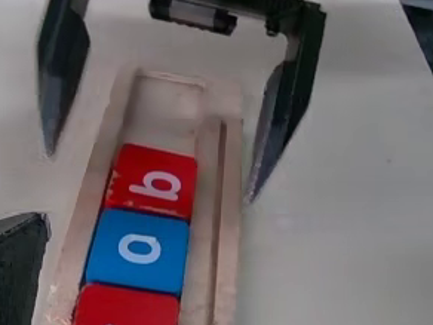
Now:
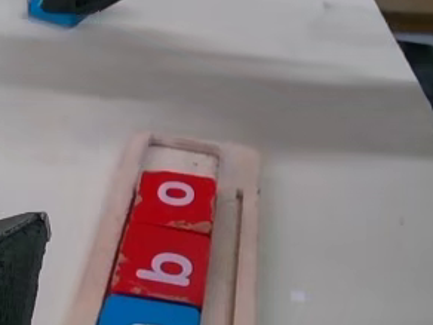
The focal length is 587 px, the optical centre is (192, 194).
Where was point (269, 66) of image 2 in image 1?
hidden
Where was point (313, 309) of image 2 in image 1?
[298, 230]
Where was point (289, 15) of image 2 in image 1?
out of view
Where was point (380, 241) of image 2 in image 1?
[364, 174]
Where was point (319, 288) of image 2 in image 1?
[304, 213]
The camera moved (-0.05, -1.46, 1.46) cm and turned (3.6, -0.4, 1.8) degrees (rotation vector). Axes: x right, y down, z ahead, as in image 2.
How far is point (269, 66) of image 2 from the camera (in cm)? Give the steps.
Match in image 1: hidden, so can't triangulate
Estimated depth ≈ 33.9 cm
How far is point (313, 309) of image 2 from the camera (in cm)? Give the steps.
Match in image 1: (298, 230)
Lens distortion: small
With the camera's turn undone = (298, 230) rotated by (-3.6, 0.4, -1.8) degrees = (305, 264)
Disparity in y = 264 - 309 = -45 px
Pixels from centre = 264 - 194 = 70 px
Depth = (focal length * move down - pixels from centre * move ahead) / disparity = (587 * (-1.46) - 70 * 1.46) / (-45) = (-857.02 - 102.2) / (-45) = -959.22 / (-45) = 21.3 cm
